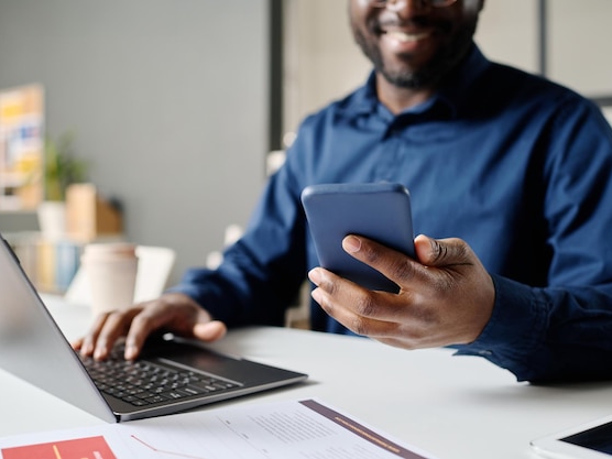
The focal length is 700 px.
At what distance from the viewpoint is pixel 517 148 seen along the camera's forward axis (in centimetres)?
111

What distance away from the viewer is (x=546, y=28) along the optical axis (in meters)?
2.75

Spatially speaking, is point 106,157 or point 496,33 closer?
point 496,33

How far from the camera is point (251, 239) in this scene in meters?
1.33

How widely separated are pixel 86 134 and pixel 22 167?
77 cm

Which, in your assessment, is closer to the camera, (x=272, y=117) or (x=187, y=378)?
(x=187, y=378)

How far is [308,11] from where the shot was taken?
11.2 ft

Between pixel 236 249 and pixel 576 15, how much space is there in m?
1.95

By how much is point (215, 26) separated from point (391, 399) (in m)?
3.20

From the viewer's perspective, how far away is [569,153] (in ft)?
3.45

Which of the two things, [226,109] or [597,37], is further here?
[226,109]

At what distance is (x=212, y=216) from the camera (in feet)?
11.9

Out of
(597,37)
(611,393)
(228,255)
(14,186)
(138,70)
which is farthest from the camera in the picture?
(14,186)

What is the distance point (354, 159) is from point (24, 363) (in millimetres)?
719

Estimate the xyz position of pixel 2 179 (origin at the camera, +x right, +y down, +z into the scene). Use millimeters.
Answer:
(-2194, -358, 5043)

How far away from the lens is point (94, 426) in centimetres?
61

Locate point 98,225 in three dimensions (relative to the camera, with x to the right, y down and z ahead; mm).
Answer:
(-1195, -25, 4025)

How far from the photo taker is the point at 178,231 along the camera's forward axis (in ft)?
12.5

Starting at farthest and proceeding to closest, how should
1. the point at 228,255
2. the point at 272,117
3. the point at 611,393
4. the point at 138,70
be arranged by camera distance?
the point at 138,70
the point at 272,117
the point at 228,255
the point at 611,393

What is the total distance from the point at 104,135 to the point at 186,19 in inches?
38.5

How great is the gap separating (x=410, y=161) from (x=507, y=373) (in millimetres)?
492

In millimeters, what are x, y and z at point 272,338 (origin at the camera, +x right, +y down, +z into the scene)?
(-50, 162, 1045)

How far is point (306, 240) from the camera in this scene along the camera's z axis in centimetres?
135
